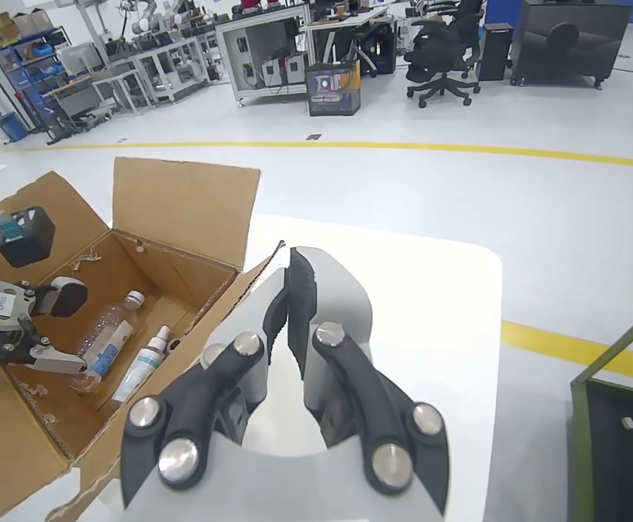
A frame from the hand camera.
depth of the point at (532, 121): 2.15 m
shallower of the point at (66, 29) and the point at (410, 444): the point at (410, 444)
which farther the point at (73, 231) or the point at (592, 261): the point at (592, 261)
more remote of the point at (170, 215) and the point at (348, 47): the point at (348, 47)
